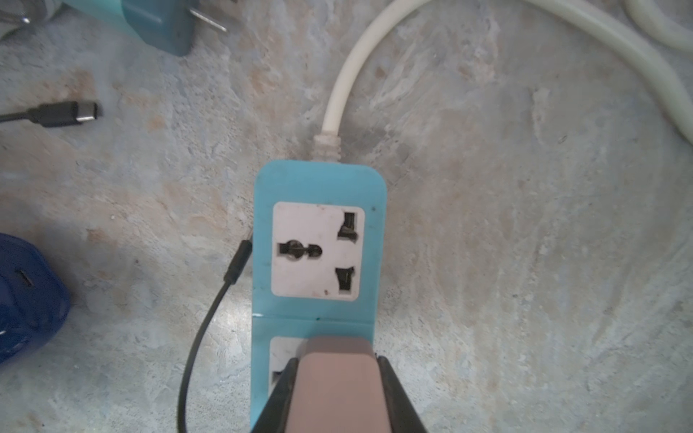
**Question:** nearer the camera? the spot at (536, 285) or the spot at (299, 349)
**Answer:** The spot at (299, 349) is closest.

**Question:** Which one's nearer, the spot at (263, 251) or the spot at (148, 287)?
**Answer:** The spot at (263, 251) is in front.

**Question:** how far away is the spot at (219, 46) from the camera in this shot
**Answer:** Somewhere near 108 mm.

**Question:** Determine whether the spot at (384, 265) is positioned at a distance of less than 300 mm from the camera. (Y/N)
**Answer:** Y.

**Question:** Now find how far the spot at (219, 46) is from the spot at (235, 356).
**Answer:** I'd say 141 mm.

**Question:** How far is the spot at (235, 356) from where the picture was taken?
**Answer:** The spot at (235, 356) sits about 131 mm away.

